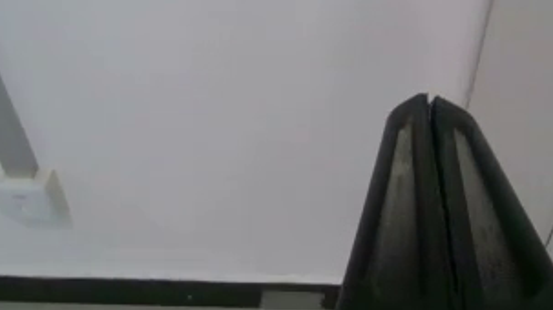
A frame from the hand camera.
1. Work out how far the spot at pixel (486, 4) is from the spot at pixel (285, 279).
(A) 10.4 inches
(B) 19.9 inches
(B)
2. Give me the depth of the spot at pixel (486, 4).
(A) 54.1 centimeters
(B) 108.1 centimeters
(A)
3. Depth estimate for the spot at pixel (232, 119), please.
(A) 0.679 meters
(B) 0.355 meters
(A)
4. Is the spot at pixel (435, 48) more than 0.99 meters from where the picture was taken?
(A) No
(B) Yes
(A)
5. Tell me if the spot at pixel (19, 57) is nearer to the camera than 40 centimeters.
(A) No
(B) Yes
(A)
